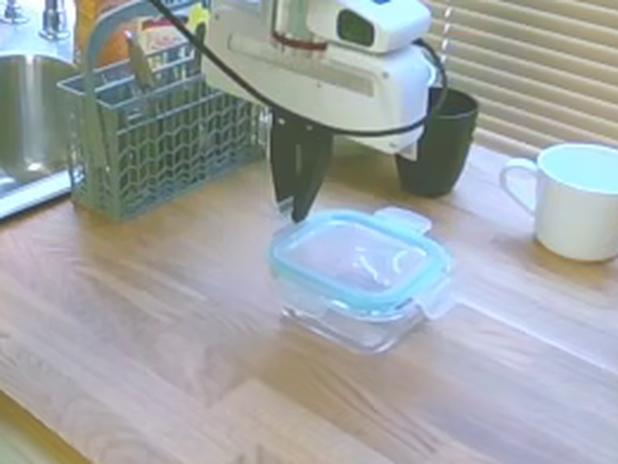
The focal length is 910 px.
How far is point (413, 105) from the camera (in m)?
0.670
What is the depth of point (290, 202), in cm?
78.6
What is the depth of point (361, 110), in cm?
68.8
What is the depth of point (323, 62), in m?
0.700
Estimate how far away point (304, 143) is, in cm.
74.9
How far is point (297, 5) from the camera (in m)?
0.663
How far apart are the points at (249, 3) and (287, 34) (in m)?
0.060
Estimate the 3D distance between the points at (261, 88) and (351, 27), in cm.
12.0
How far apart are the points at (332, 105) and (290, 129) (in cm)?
5.9
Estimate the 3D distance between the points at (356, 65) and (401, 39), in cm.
4.3
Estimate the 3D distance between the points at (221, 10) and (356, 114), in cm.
14.9
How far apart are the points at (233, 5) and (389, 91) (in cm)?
16.0
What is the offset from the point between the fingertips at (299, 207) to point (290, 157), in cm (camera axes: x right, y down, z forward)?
-1.0, -4.1, -3.0
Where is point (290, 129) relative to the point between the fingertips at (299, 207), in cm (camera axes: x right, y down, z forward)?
-1.1, -6.4, -4.2
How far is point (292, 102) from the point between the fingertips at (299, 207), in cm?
10.5
